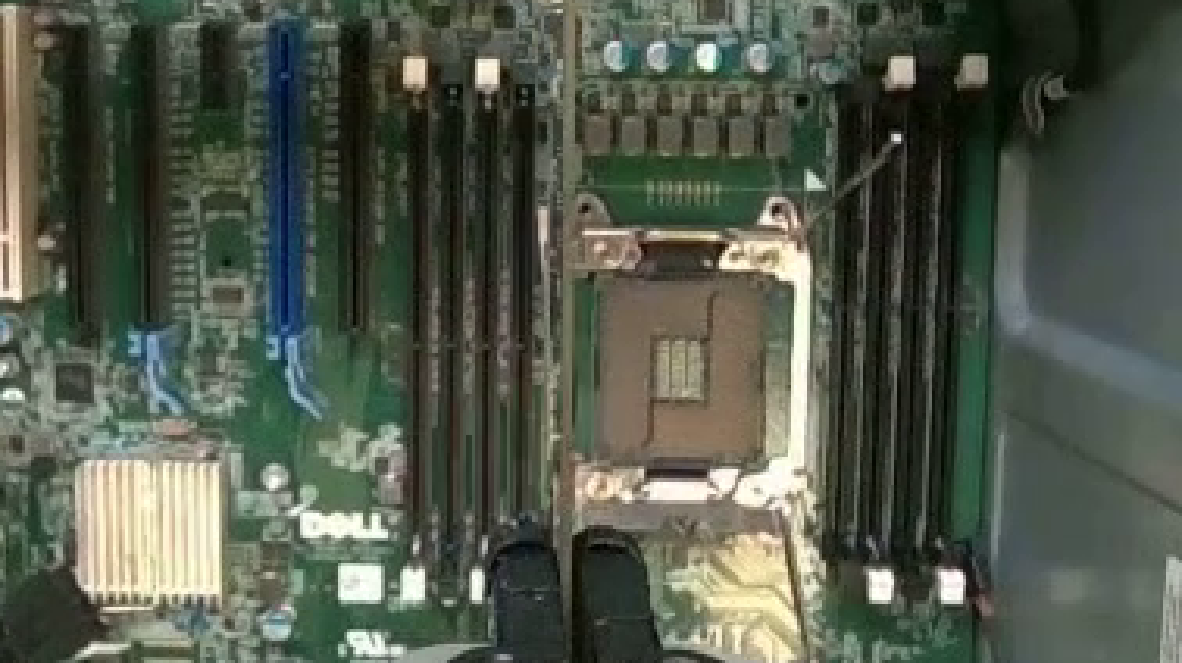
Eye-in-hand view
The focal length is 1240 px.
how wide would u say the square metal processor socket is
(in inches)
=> 1.9 inches.
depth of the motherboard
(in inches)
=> 14.4 inches.
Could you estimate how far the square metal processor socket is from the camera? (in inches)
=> 14.4 inches.
